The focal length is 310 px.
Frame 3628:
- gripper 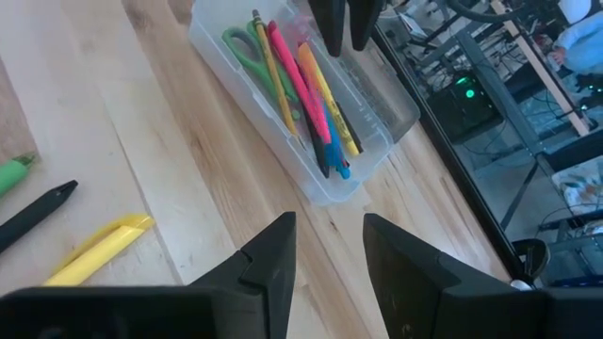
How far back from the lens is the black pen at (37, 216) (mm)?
Somewhere near 157 millimetres.
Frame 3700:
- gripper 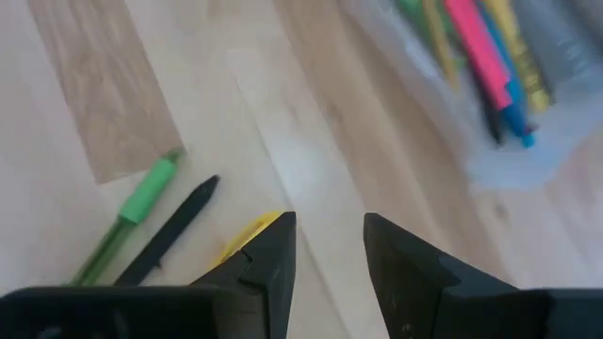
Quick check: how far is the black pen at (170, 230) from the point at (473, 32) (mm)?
About 243 millimetres, straight-line.
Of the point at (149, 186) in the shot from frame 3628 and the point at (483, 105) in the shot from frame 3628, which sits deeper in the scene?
The point at (483, 105) in the shot from frame 3628 is more distant.
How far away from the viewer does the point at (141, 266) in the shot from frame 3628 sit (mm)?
The point at (141, 266) in the shot from frame 3628 sits about 183 millimetres away.
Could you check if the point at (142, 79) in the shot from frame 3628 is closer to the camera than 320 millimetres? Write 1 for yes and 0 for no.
1
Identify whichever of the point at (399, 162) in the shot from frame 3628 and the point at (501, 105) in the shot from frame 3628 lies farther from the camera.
That's the point at (501, 105) in the shot from frame 3628.
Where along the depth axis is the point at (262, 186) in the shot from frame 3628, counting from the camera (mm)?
Approximately 262 millimetres.
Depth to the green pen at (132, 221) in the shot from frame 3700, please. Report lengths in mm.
Somewhere near 148 millimetres.
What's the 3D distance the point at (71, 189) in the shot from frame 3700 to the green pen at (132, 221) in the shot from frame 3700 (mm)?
About 36 millimetres apart.
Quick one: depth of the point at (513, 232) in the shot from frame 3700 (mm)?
Around 224 millimetres.
